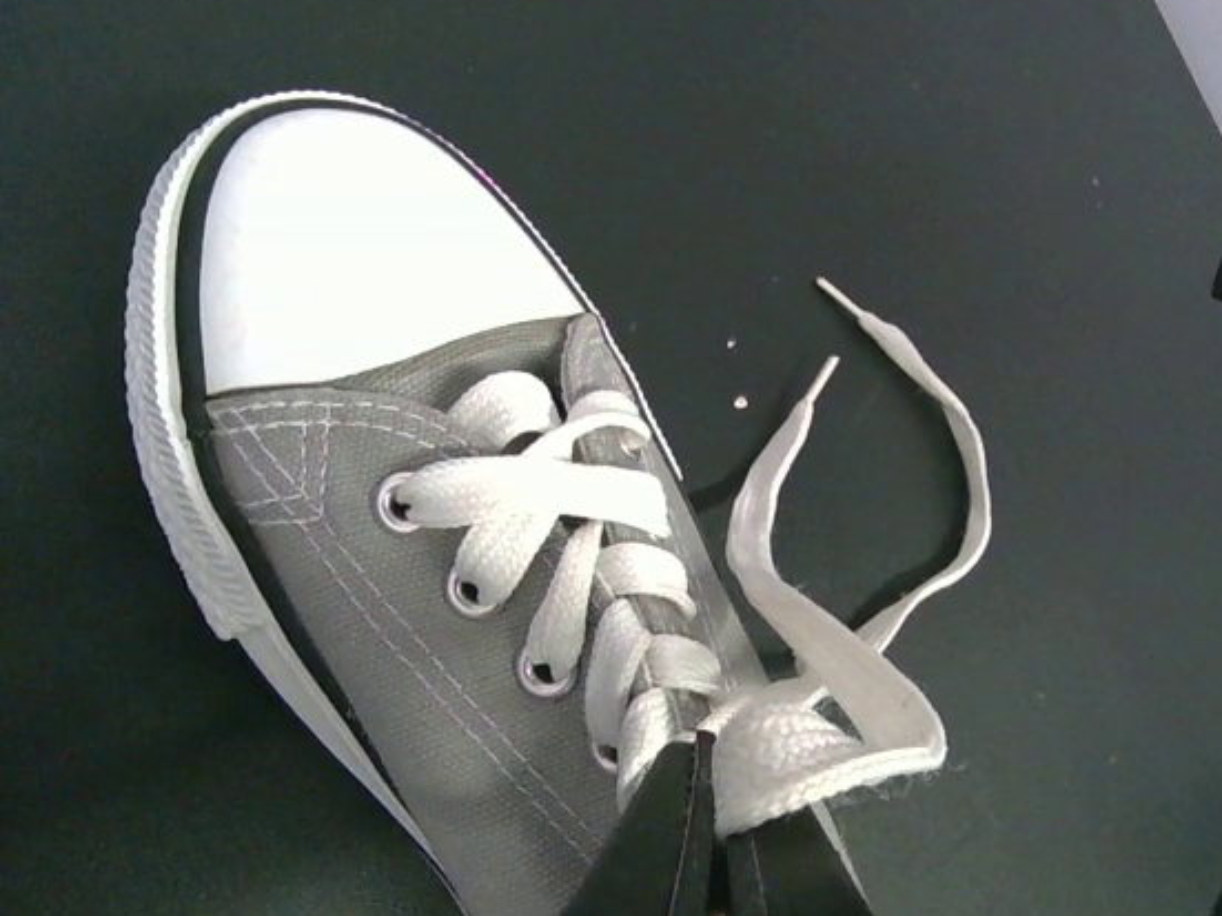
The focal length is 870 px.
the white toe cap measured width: 5.5 centimetres
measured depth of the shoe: 12.9 centimetres
